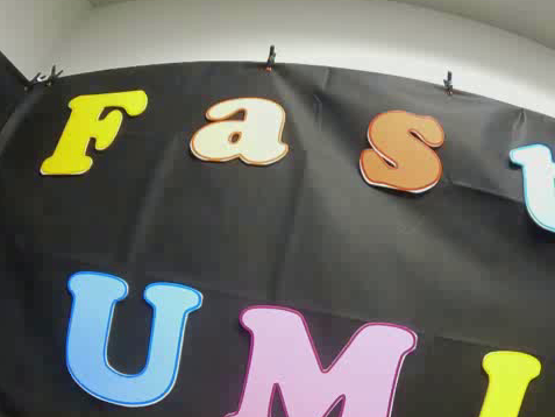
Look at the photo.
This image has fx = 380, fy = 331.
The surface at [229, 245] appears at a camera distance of 77.4 centimeters.
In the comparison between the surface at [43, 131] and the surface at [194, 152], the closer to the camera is the surface at [194, 152].
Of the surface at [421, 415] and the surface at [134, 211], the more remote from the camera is the surface at [134, 211].
